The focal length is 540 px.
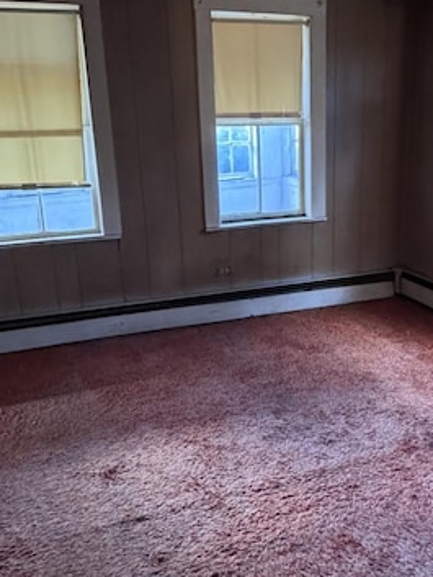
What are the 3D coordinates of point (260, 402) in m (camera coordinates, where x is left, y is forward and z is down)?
(-0.25, 2.86, 0.60)

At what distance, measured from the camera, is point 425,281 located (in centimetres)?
408

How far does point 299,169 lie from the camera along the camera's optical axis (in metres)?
3.97

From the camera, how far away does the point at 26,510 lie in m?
2.18

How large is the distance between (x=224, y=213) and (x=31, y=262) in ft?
4.42

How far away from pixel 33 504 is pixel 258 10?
10.4 ft

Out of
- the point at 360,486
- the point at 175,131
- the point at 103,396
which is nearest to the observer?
the point at 360,486

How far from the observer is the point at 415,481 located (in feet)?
7.21

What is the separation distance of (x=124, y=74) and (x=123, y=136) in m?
0.38

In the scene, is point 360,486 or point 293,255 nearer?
point 360,486

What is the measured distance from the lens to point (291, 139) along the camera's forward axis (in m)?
3.90

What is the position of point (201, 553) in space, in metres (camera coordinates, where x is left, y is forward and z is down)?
(0.04, 1.90, 0.92)

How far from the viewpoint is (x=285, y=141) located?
389 cm

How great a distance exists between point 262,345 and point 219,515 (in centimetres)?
160

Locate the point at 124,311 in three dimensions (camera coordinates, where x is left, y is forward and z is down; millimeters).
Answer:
(621, 3835, 158)

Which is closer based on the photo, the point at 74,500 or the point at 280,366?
the point at 74,500

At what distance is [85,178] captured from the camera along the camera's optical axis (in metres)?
3.58

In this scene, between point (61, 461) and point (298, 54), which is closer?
point (61, 461)

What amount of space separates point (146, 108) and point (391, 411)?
2.37 m

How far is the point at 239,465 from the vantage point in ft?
7.78

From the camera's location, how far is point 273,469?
2.32 metres

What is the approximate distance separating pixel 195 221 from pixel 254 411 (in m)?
1.55

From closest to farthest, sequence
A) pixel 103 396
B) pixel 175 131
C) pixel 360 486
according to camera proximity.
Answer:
pixel 360 486 < pixel 103 396 < pixel 175 131
